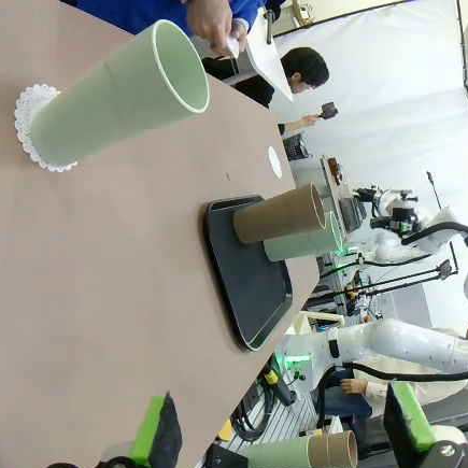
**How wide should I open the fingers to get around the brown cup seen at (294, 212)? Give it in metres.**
0.071

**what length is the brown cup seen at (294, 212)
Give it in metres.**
0.161

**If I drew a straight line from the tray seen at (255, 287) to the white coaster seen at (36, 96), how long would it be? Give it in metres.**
0.516

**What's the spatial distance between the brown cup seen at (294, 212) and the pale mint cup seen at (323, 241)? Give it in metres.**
0.150

